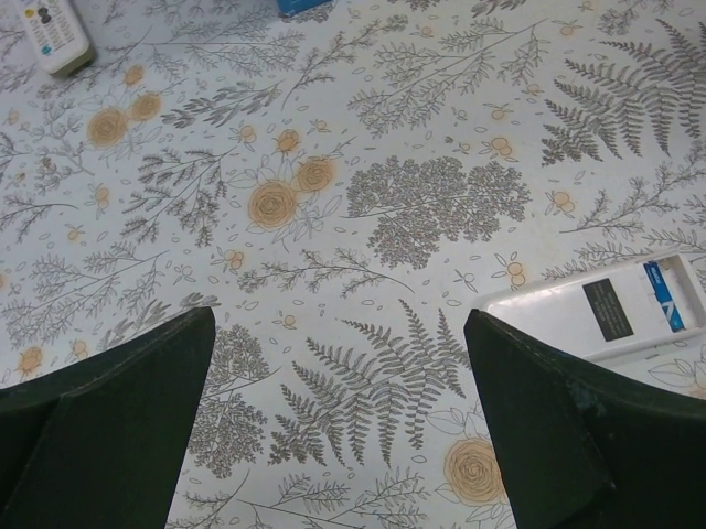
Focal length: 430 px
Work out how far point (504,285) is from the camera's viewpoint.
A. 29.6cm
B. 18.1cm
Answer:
A.
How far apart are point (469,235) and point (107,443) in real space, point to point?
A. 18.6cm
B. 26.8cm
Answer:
B.
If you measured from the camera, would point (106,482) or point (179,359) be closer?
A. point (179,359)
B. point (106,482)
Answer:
B.
